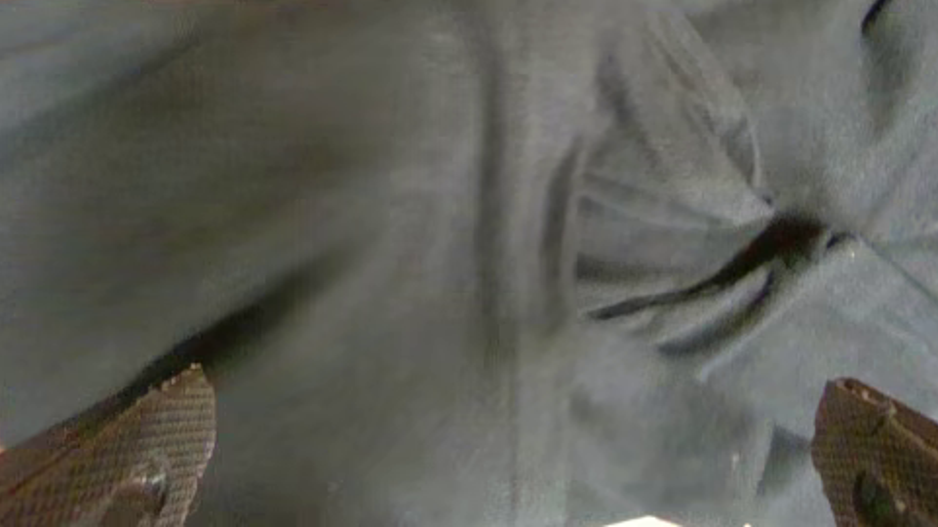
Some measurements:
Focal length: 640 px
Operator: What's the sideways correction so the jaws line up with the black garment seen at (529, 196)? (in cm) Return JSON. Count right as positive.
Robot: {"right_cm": 0.4}
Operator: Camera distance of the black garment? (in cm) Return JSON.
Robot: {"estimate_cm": 20.8}
